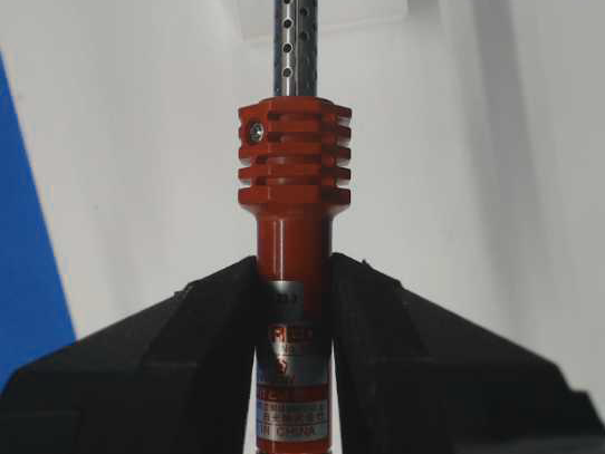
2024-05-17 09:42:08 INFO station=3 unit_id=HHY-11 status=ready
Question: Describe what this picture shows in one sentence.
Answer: A soldering iron with a red handle and a perforated metal barrel is held between two dark gripper fingers above a pale surface, with a strip of blue at the left edge.

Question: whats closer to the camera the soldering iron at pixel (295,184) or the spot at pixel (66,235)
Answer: The soldering iron at pixel (295,184)

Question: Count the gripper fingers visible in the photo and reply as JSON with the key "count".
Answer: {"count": 2}

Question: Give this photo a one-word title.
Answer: Soldering

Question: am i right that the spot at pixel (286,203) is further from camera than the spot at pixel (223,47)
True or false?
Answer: False

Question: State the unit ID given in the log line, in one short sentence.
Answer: The unit ID is HHY-11.

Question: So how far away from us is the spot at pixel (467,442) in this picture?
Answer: 2.9 inches

